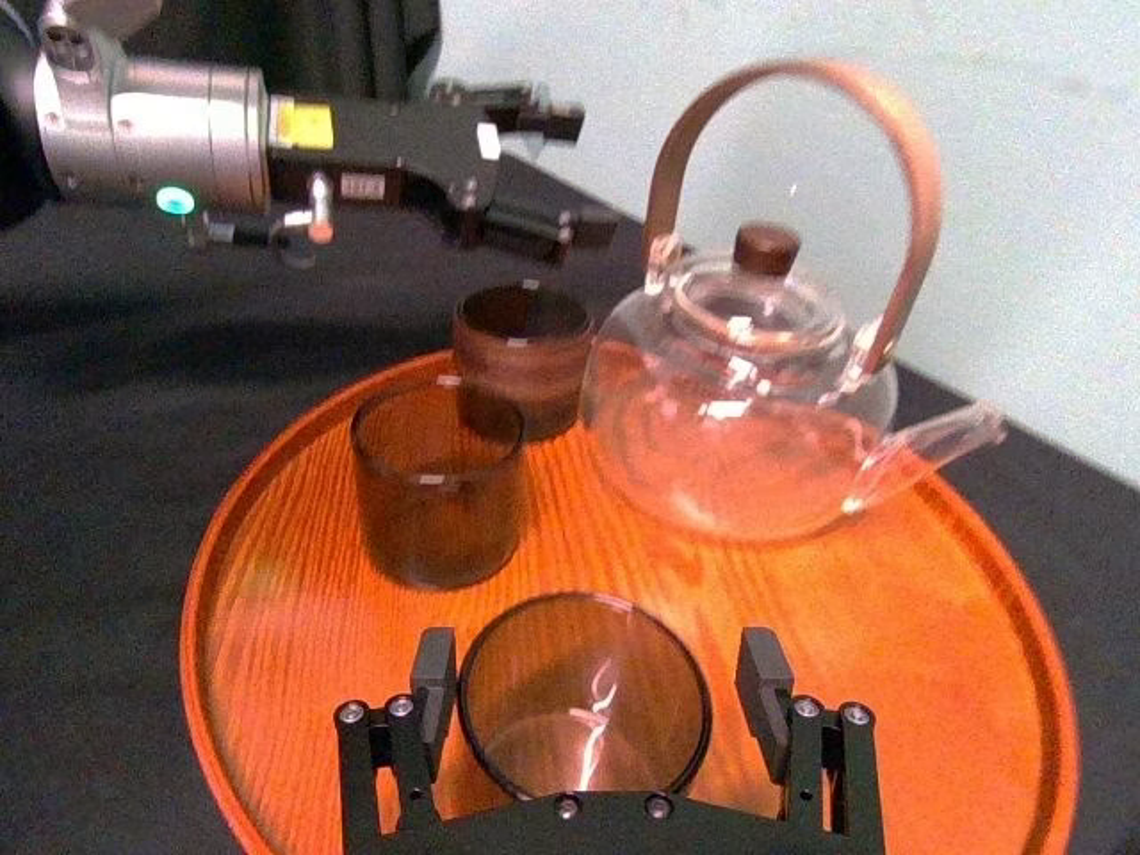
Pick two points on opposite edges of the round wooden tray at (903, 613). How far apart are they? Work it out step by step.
Real size: about 32.3 cm
Opposite edges: (186, 603), (1035, 603)
Size in the image = 1035 - 186 = 849 px
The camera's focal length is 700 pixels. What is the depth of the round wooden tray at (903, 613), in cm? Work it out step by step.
Depth = focal length * real size / size in the image = 700 * 32.3 / 849 = 26.6 cm
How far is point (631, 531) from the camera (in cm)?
31.5
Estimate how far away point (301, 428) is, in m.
0.33
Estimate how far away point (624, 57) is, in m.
0.63
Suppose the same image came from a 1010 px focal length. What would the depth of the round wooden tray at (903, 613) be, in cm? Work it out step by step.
Depth = focal length * real size / size in the image = 1010 * 32.3 / 849 = 38.4 cm
